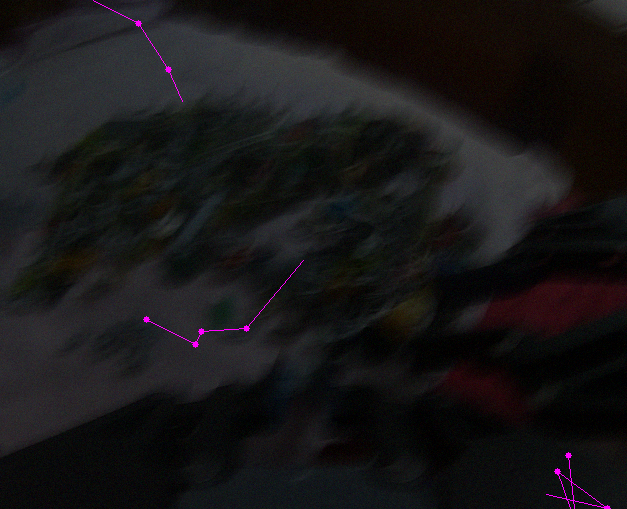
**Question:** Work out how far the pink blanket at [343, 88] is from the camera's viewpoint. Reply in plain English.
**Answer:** 463 mm from the camera.

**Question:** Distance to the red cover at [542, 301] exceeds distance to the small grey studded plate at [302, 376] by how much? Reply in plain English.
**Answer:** Roughly 67 mm farther from the camera.

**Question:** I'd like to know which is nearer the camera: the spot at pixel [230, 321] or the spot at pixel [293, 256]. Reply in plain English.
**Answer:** That would be the spot at pixel [230, 321].

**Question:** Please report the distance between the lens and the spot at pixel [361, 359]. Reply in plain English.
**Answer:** It's about 174 mm away.

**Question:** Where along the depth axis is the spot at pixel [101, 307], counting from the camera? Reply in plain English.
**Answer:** 181 mm from the camera.

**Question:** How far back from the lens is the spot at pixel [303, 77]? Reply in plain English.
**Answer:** It's 485 mm away.

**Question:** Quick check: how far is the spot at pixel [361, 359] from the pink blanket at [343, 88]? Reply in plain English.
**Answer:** About 415 mm, straight-line.

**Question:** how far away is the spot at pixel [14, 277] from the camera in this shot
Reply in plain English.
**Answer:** It's roughly 188 mm from the lens.

